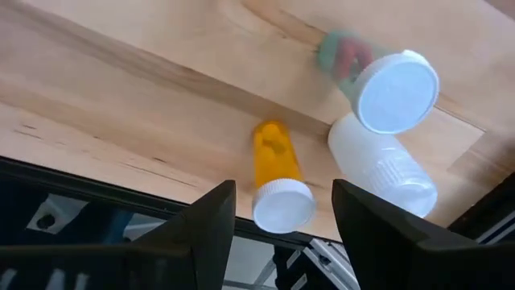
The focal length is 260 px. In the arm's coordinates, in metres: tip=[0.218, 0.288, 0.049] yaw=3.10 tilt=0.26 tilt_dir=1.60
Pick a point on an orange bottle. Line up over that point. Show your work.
Orange bottle: at (275, 160)
Going straight down, the gripper lands at: (287, 188)
Error right in the image: about -0.004 m
Error up in the image: about -0.002 m
Image right, in the arm's axes = (cos(yaw), sin(yaw)) = (cos(3.10), sin(3.10)) = (-0.999, 0.042)
Image up, in the arm's axes = (-sin(yaw), cos(yaw)) = (-0.042, -0.999)
Move = error right * image right + error up * image up = -0.004 * (-0.999, 0.042) + (-0.002) * (-0.042, -0.999) = (0.004, 0.002) m
New position = tip + move = (0.218, 0.288) + (0.004, 0.002) = (0.222, 0.290) m
Length of the move = sqrt(0.004^2 + 0.002^2) = 0.004 m
Lined up before the move (within 0.02 m)? 0.004 < 0.02, so yes
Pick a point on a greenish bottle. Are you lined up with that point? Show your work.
Greenish bottle: at (378, 80)
Going straight down, the gripper lands at: (287, 188)
Error right in the image: about 0.026 m
Error up in the image: about 0.047 m
Image right, in the arm's axes = (cos(yaw), sin(yaw)) = (cos(3.10), sin(3.10)) = (-0.999, 0.042)
Image up, in the arm's axes = (-sin(yaw), cos(yaw)) = (-0.042, -0.999)
Move = error right * image right + error up * image up = 0.026 * (-0.999, 0.042) + 0.047 * (-0.042, -0.999) = (-0.028, -0.046) m
New position = tip + move = (0.218, 0.288) + (-0.028, -0.046) = (0.190, 0.242) m
Length of the move = sqrt((-0.028)^2 + (-0.046)^2) = 0.054 m
Lined up (within 0.02 m)? 0.054 >= 0.02, so no
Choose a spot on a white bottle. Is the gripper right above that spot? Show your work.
White bottle: at (382, 169)
Going straight down, the gripper lands at: (287, 188)
Error right in the image: about 0.044 m
Error up in the image: about 0.001 m
Image right, in the arm's axes = (cos(yaw), sin(yaw)) = (cos(3.10), sin(3.10)) = (-0.999, 0.042)
Image up, in the arm's axes = (-sin(yaw), cos(yaw)) = (-0.042, -0.999)
Move = error right * image right + error up * image up = 0.044 * (-0.999, 0.042) + 0.001 * (-0.042, -0.999) = (-0.044, 0.001) m
New position = tip + move = (0.218, 0.288) + (-0.044, 0.001) = (0.174, 0.289) m
Length of the move = sqrt((-0.044)^2 + 0.001^2) = 0.044 m
Lined up (within 0.02 m)? 0.044 >= 0.02, so no
